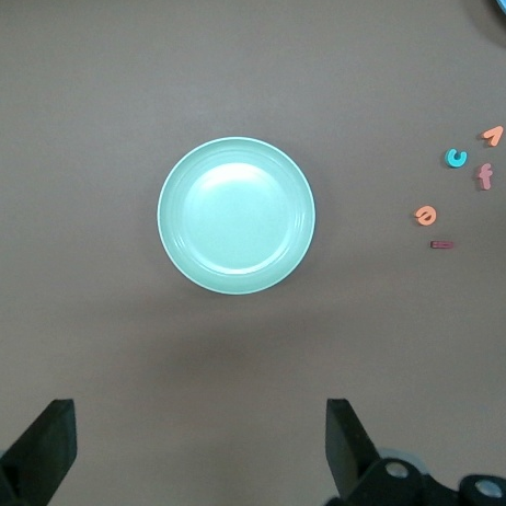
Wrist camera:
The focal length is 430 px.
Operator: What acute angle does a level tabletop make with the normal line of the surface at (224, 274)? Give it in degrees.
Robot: 65
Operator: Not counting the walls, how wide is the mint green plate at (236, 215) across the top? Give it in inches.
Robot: 7.4
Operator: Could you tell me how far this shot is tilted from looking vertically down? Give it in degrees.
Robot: 9
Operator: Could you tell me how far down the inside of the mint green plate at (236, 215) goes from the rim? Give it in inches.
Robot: 0.7
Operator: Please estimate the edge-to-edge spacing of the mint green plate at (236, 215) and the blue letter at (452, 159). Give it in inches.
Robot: 7.2
